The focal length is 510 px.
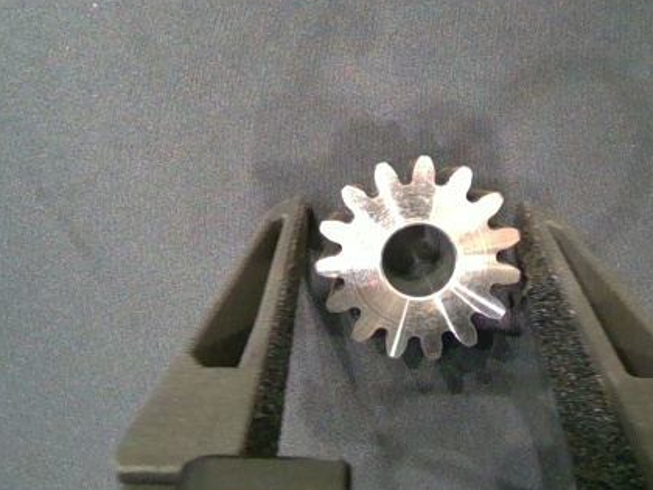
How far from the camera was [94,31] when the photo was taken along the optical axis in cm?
12.6

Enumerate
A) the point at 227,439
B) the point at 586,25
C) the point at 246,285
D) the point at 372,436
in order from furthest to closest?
the point at 372,436
the point at 586,25
the point at 246,285
the point at 227,439

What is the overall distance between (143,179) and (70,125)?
22mm

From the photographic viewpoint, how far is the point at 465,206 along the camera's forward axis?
99mm

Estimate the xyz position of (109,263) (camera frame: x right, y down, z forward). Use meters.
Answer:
(-0.056, 0.005, 0.135)

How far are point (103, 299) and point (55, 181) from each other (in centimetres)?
3.2

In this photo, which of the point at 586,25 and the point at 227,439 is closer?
the point at 227,439

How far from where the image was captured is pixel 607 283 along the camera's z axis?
0.089 metres

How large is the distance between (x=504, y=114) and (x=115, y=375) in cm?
12.2

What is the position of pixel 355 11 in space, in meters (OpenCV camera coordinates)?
(0.007, -0.056, 0.120)

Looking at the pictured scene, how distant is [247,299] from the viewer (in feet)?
0.306

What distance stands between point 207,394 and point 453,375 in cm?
7.9

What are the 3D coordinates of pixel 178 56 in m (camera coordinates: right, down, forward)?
(-0.036, -0.046, 0.126)

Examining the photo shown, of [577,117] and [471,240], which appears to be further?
[577,117]

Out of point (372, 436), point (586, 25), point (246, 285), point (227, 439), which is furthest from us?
point (372, 436)

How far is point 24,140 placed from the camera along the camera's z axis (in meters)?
0.132

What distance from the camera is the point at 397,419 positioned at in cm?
13.5

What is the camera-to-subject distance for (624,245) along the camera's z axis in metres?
0.123

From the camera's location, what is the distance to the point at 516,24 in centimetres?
11.8

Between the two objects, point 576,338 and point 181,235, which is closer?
point 576,338

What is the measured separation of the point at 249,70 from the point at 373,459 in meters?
0.107

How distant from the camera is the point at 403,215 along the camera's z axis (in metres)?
0.100

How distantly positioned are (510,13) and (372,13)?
0.034 m
